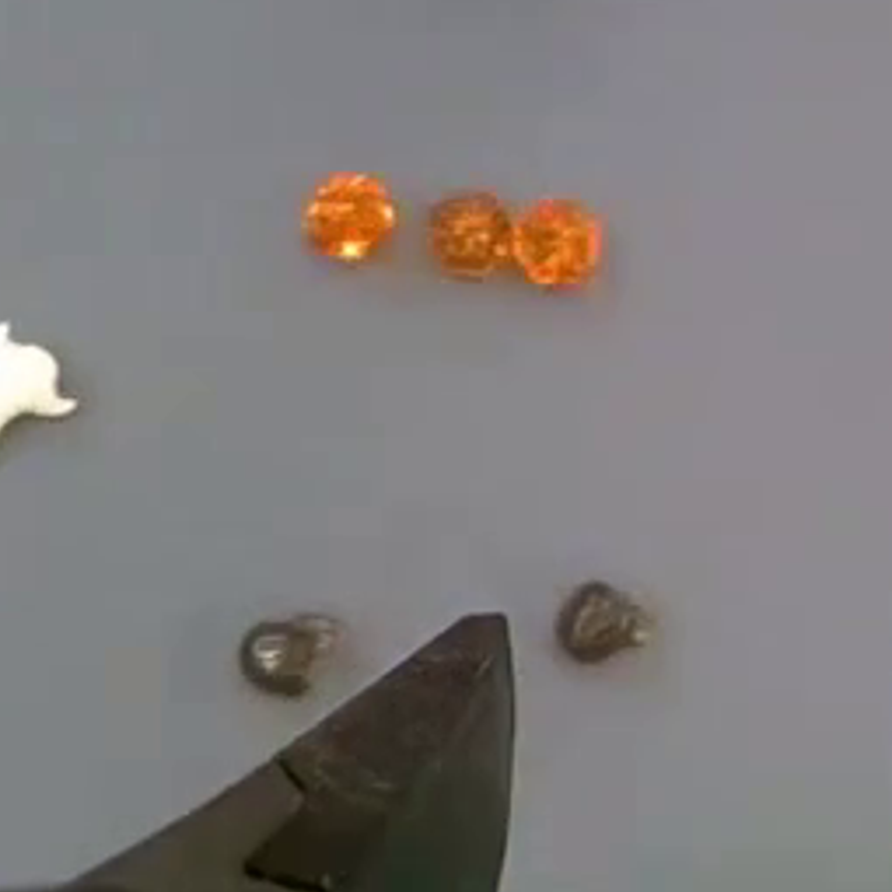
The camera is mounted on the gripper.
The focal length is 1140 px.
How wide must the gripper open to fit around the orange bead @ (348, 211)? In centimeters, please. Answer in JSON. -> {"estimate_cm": 2.4}
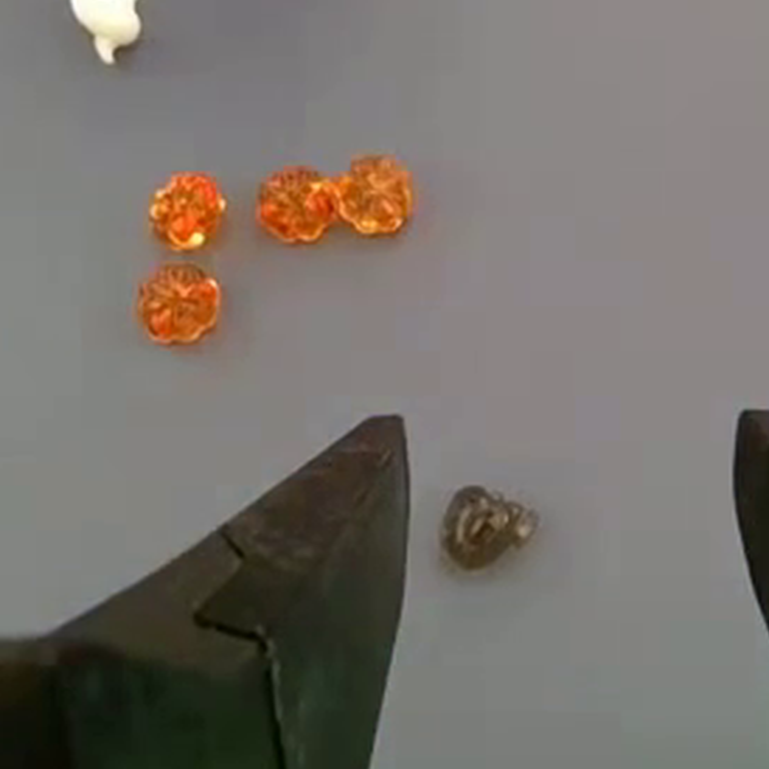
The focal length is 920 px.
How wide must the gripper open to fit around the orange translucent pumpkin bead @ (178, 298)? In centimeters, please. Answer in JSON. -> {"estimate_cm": 2.3}
